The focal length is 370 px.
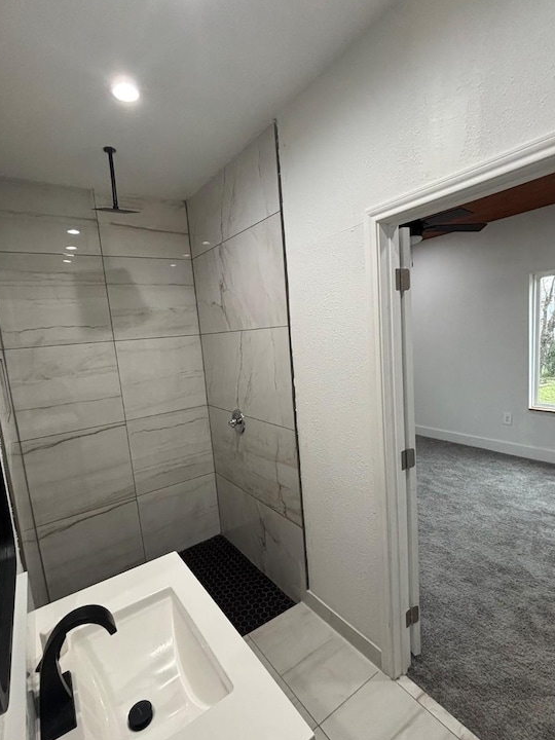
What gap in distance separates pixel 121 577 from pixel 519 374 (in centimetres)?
426

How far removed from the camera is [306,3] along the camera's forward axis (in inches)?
48.4

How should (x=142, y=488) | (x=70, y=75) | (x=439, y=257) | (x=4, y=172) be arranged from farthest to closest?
(x=439, y=257), (x=142, y=488), (x=4, y=172), (x=70, y=75)

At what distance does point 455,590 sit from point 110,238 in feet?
10.0

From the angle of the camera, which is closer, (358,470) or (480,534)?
(358,470)

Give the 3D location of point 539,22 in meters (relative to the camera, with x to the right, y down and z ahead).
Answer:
(0.66, -0.88, 0.99)

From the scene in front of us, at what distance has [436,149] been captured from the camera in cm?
123

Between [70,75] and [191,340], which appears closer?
[70,75]

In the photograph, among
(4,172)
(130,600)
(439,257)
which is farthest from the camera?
(439,257)

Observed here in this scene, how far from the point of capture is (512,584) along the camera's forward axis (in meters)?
2.21

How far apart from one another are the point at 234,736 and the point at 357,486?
107cm

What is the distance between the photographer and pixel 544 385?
13.0 ft

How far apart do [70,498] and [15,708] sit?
72.8 inches

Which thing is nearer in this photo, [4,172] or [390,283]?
[390,283]

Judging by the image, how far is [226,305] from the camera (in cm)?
238

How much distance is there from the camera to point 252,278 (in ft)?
6.93

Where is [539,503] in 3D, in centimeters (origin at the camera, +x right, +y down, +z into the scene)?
(218, 112, 311)

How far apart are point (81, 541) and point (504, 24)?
306 cm

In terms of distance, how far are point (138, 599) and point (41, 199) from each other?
7.29 ft

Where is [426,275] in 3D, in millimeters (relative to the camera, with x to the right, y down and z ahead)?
(1879, -1180, 4805)

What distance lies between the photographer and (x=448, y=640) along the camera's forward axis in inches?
72.6

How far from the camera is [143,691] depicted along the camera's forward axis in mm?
1009

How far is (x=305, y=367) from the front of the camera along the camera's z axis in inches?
72.8
